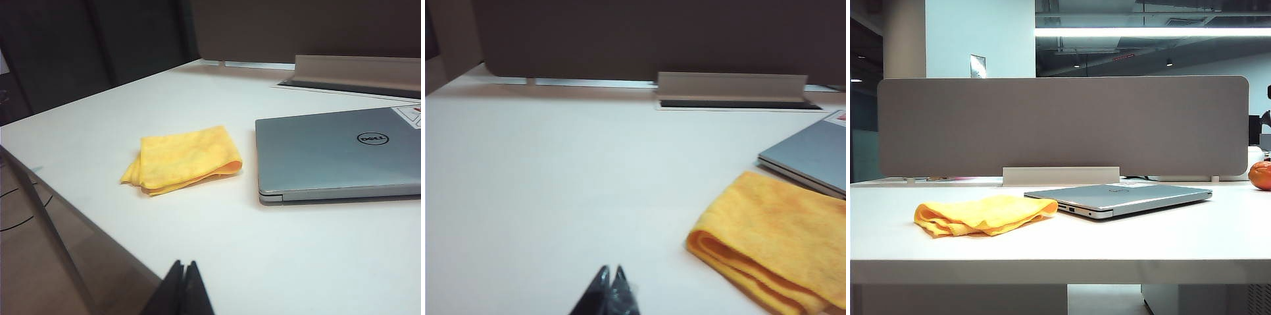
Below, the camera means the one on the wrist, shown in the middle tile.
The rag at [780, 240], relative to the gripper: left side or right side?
right

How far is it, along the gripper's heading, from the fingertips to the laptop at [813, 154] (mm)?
about 334 millimetres

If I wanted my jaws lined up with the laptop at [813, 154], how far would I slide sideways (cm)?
right by 26.4 centimetres

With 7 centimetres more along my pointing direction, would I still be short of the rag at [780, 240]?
yes

